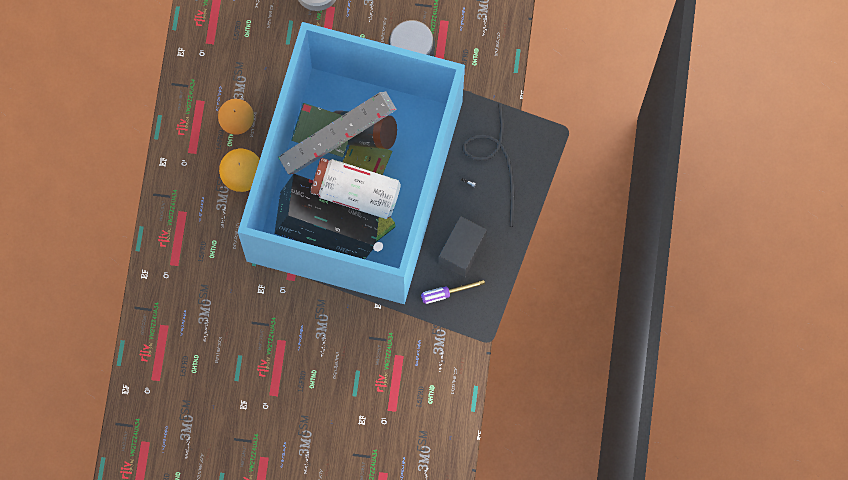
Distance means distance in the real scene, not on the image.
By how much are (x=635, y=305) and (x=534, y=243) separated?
25.41 inches

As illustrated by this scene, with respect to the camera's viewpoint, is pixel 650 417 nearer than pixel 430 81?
Yes

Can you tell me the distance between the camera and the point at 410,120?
4215 mm

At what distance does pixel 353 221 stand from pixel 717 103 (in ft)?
4.080

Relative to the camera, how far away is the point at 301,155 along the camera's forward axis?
400.2 cm

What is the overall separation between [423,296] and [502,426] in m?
0.769

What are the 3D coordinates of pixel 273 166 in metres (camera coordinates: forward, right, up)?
(4.076, -0.270, 0.132)

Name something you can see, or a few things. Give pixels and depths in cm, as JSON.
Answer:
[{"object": "jar", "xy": [355, 188], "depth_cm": 398.7}]

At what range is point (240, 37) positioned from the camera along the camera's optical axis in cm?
425.6

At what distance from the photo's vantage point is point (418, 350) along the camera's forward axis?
4114mm

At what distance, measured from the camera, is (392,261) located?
4150mm

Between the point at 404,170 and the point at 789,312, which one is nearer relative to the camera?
the point at 404,170

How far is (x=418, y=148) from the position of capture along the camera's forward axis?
420.2 centimetres

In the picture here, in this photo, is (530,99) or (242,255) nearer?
(242,255)

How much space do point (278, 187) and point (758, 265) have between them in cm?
122.9

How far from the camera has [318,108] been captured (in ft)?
13.350

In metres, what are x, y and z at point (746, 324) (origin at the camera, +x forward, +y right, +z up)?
(4.863, 0.691, -0.181)

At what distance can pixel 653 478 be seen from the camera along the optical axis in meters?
4.782
